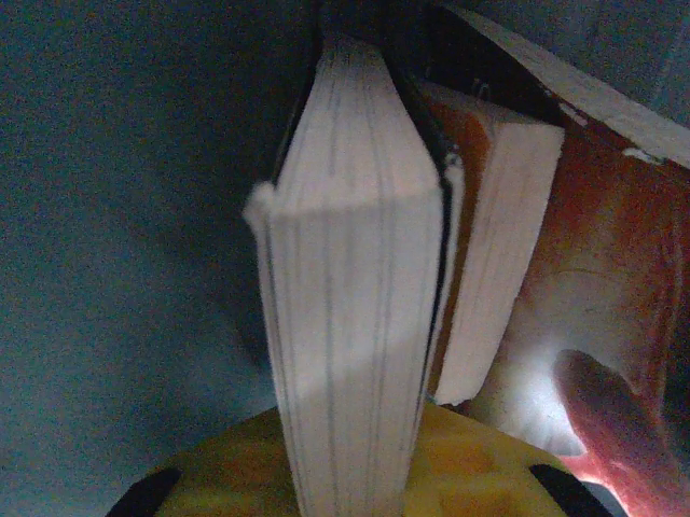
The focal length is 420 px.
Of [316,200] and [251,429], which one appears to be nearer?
[316,200]

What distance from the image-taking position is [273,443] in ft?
0.231

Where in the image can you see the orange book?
(497, 248)

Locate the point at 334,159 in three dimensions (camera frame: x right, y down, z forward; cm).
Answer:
(-0.2, -1.1, 4.9)

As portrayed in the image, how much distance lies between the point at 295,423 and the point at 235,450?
0.026 meters

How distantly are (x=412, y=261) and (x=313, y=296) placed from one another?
0.038ft

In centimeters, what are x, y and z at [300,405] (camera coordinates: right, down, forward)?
(-0.6, 1.7, 5.0)

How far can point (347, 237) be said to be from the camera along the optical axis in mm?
43

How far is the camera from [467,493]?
0.058 m

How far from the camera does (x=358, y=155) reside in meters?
0.050

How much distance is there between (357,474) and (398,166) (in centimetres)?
4.0

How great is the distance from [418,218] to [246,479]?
4.8 cm

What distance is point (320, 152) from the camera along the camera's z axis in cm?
5.0

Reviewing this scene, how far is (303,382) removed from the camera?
0.049 meters

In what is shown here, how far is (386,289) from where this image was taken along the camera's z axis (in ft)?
0.153

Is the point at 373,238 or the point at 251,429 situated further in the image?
the point at 251,429

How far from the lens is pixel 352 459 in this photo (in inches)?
2.15
